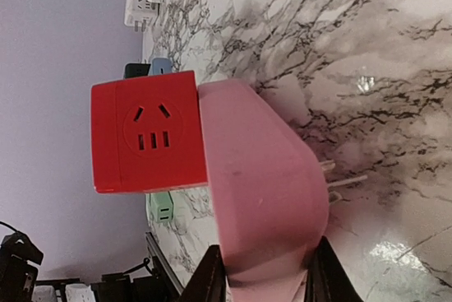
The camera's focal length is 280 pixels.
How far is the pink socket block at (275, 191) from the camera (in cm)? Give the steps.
Real span ≈ 3.1 cm
Endpoints: (213, 203), (325, 182)
Span in the image = √((325 − 213)² + (203 − 182)²) = 114 px
Depth = focal length × real span / span in the image = 280 × 3.1 / 114 = 7.6 cm
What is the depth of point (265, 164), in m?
0.076
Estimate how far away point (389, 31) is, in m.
0.097
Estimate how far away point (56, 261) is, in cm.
53.1
